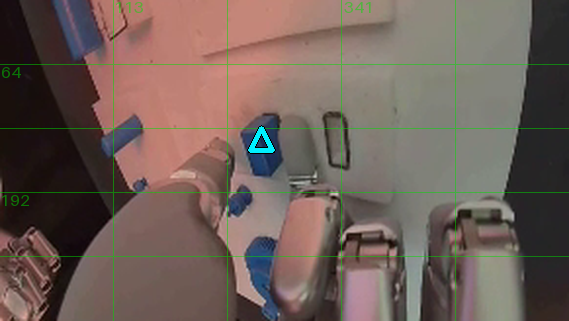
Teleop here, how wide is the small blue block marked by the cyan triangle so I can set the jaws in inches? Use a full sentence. From the image, the width of the small blue block marked by the cyan triangle is estimated at 0.7 inches.
